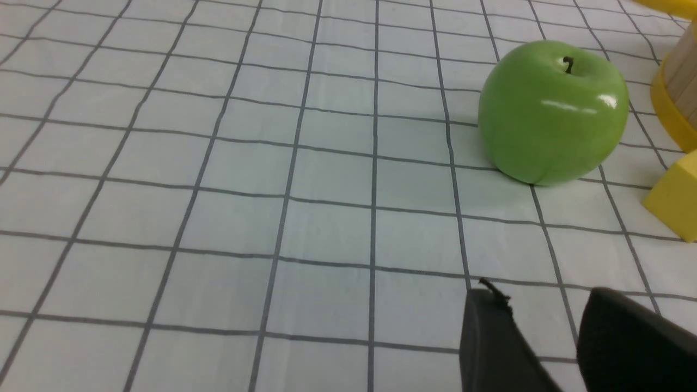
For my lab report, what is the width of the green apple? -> about 7.6 cm
